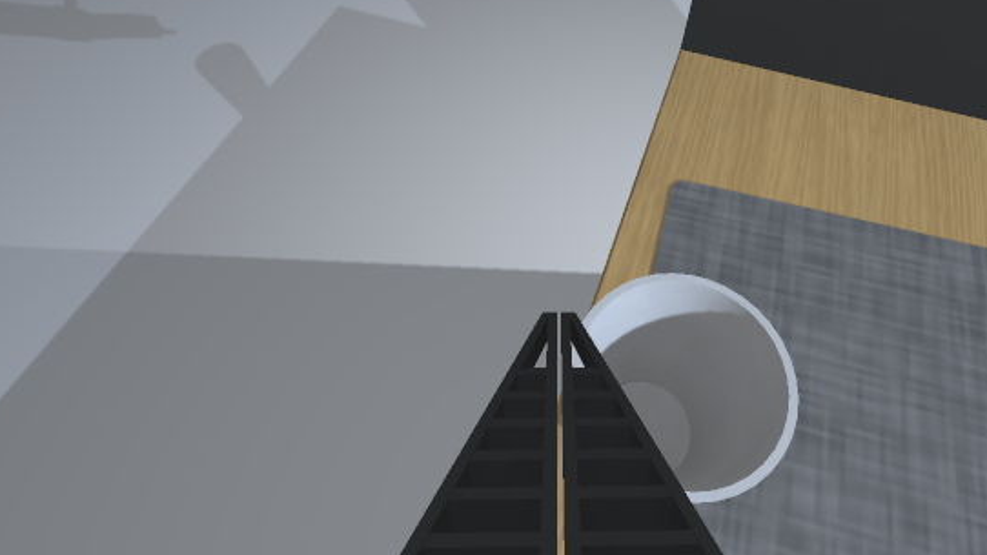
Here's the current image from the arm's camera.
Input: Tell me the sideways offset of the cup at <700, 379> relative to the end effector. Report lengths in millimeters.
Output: 65 millimeters to the right
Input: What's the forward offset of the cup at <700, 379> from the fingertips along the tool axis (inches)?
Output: approximately 3.2 inches
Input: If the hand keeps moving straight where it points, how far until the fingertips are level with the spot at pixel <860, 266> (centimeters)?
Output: approximately 16.5 centimeters
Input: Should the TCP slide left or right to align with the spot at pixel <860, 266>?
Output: right
